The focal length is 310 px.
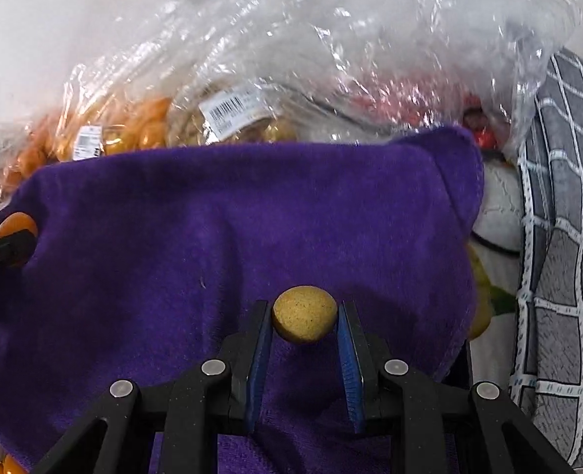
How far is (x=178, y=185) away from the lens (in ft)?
0.63

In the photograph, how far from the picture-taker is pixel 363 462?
0.309 ft

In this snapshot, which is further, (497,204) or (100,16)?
(100,16)

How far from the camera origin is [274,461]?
9.7 cm

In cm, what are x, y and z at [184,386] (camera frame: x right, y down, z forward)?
(-2.7, 3.7, 6.7)

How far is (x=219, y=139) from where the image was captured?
0.20 metres

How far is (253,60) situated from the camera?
8.04 inches

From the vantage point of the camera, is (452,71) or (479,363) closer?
(479,363)

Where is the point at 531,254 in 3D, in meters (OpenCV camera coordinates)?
(0.122, 0.009, 0.120)

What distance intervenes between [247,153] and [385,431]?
157 mm

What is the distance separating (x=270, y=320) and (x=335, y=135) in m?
0.13

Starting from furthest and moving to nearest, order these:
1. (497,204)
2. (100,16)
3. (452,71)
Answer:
(100,16) → (497,204) → (452,71)

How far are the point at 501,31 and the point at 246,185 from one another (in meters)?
0.18

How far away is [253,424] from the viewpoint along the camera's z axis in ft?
0.21

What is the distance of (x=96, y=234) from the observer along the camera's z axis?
0.19 meters

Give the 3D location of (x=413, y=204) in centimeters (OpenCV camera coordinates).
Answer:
(6.2, -1.6, 14.6)

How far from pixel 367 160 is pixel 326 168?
2.4 centimetres

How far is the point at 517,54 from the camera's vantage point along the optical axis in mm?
112

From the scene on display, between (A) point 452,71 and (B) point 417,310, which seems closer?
(B) point 417,310

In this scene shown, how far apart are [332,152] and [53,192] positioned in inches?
9.36

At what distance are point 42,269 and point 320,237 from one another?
0.21 m

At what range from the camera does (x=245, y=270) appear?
0.16m

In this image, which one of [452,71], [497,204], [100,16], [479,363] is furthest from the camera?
[100,16]
